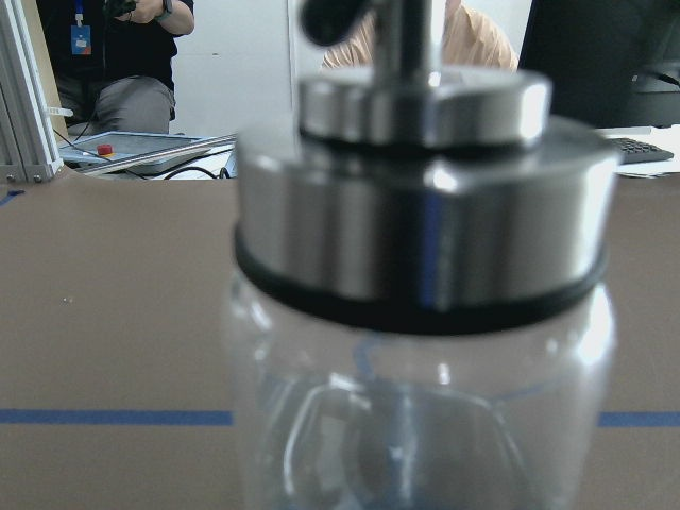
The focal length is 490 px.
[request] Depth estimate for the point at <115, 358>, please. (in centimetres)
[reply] About 29.8 cm
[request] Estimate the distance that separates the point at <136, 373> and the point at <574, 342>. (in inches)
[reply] About 10.5 in
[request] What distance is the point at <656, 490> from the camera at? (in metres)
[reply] About 0.214 m
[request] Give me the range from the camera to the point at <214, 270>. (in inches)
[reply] About 15.8 in
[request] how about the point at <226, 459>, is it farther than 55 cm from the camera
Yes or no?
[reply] No
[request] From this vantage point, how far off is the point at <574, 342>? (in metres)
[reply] About 0.307 m
